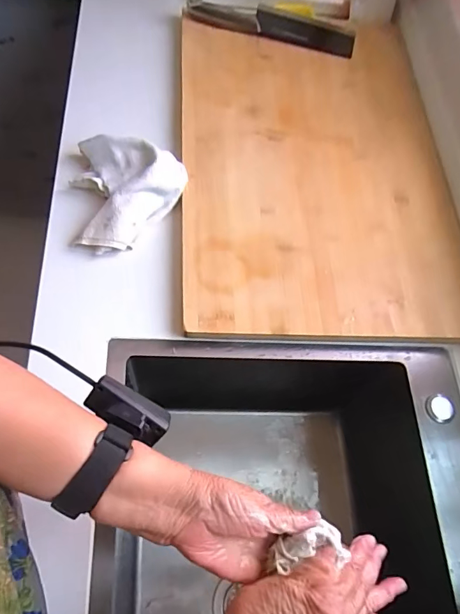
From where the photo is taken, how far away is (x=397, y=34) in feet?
2.795

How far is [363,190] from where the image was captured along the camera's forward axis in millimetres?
660

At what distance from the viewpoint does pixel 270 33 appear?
2.634ft

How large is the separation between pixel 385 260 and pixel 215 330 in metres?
0.259

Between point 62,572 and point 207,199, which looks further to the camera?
point 207,199

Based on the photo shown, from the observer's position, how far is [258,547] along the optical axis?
13.40 inches

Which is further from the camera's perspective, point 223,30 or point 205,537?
point 223,30

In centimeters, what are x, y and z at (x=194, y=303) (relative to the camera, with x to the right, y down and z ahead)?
(-4.5, -0.2, 53.9)

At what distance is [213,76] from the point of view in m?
0.736

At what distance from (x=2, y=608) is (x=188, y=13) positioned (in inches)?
35.46

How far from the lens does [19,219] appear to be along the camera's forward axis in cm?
133.9

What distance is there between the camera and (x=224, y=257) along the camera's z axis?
58.4 cm

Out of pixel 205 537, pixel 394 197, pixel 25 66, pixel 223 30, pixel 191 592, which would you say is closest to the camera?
pixel 205 537

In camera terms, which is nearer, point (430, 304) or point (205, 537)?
point (205, 537)

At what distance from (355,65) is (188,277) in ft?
1.676

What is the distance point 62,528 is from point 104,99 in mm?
875

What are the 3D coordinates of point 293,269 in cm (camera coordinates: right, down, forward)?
(8.3, -4.6, 58.7)

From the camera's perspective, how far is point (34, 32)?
3.170 feet

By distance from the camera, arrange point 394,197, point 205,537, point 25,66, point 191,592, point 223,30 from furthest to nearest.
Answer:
point 25,66 > point 223,30 > point 394,197 > point 191,592 > point 205,537

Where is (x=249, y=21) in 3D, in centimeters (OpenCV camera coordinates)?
(3.0, -47.7, 78.9)

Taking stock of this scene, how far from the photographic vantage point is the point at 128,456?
11.73 inches

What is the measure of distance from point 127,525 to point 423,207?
0.584 meters

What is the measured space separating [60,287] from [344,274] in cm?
37.8
